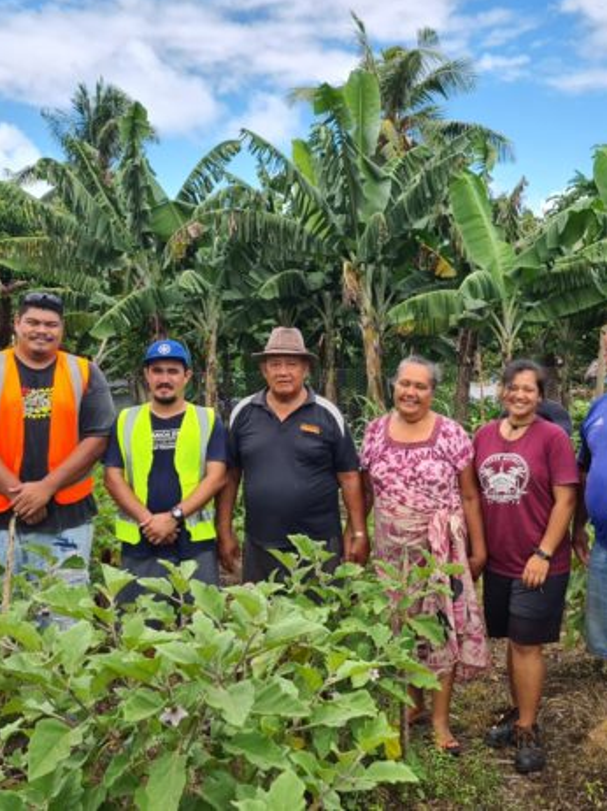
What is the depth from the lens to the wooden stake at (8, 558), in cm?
211.9
